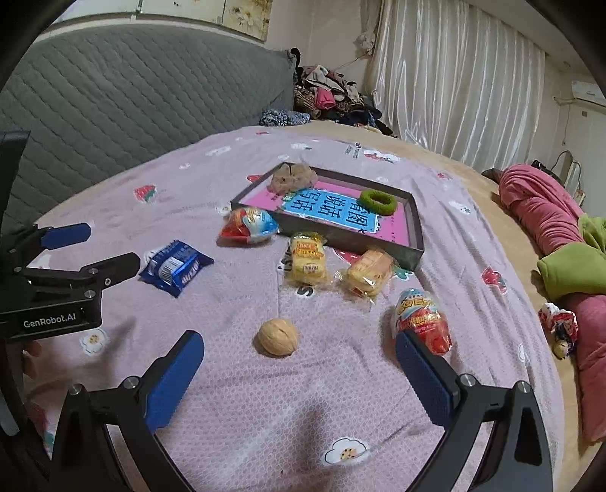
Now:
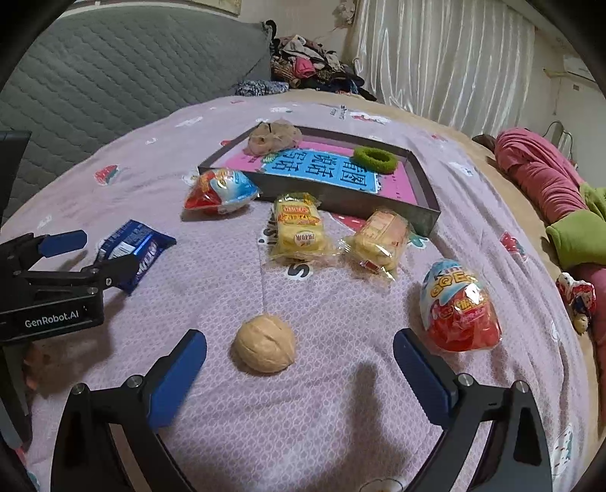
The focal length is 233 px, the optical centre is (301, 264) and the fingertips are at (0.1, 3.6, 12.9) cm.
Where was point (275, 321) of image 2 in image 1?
[286, 322]
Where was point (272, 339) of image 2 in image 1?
[284, 332]
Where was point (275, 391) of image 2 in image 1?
[282, 366]
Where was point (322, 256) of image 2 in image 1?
[323, 282]
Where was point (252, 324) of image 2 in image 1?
[271, 322]
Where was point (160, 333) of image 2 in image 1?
[203, 327]
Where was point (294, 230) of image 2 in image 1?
[304, 262]
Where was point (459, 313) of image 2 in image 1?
[414, 326]
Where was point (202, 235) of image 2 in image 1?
[234, 259]
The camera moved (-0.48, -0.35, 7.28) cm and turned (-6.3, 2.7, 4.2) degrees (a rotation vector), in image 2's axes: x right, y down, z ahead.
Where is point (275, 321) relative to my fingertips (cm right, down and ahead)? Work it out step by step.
In image 1: (286, 322)
Lens distortion: small
With the camera's turn undone = (286, 322) rotated by (6.3, -2.7, -4.2) degrees = (279, 297)
Parallax in y = 297 − 321 = -24 px
Pixels from centre = 297 − 264 = 33 px
Depth = (focal length × move down − pixels from centre × move ahead) / parallax = (233 × (-0.35) − 33 × 7.28) / (-24) = (-81.55 − 240.24) / (-24) = -321.79 / (-24) = 13.4 cm
Right of the camera = (x − centre x) × depth / focal length = (275 − 301) × 13.4 / 233 = -1.5 cm
Down from the camera = (y − centre y) × depth / focal length = (321 − 264) × 13.4 / 233 = 3.3 cm
From the fingertips = (right, down, depth) − fingertips = (-1.5, 3.3, 13.4) − (0.1, 3.6, 12.9) = (-1.6, -0.3, 0.5) cm
Is that point where the fingertips would close? maybe
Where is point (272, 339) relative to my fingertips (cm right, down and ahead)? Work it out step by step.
In image 1: (284, 332)
Lens distortion: small
With the camera's turn undone = (284, 332) rotated by (6.3, -2.7, -4.2) degrees = (277, 307)
Parallax in y = 307 − 339 = -32 px
Pixels from centre = 307 − 264 = 43 px
Depth = (focal length × move down − pixels from centre × move ahead) / parallax = (233 × (-0.35) − 43 × 7.28) / (-32) = (-81.55 − 313.04) / (-32) = -394.59 / (-32) = 12.3 cm
Right of the camera ≈ -1.6 cm
Down from the camera ≈ 4.1 cm
From the fingertips = (right, down, depth) − fingertips = (-1.6, 4.1, 12.3) − (0.1, 3.6, 12.9) = (-1.7, 0.5, -0.6) cm
Is that point where the fingertips would close? yes
